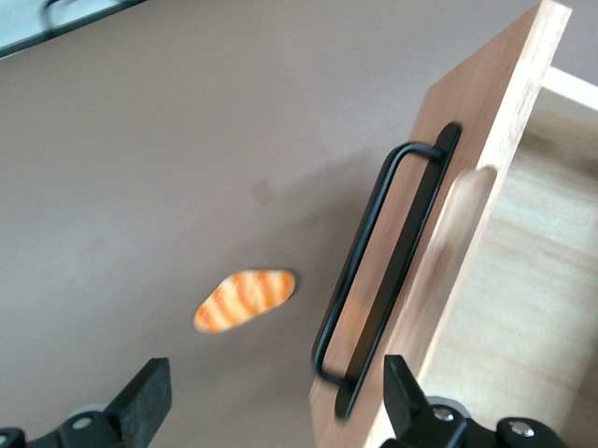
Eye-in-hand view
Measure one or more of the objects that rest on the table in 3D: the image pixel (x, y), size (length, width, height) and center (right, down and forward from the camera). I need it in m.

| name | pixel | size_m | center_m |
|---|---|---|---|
| orange striped bread | [245, 295] | [0.135, 0.058, 0.032] | [-0.072, 0.092, 0.463] |

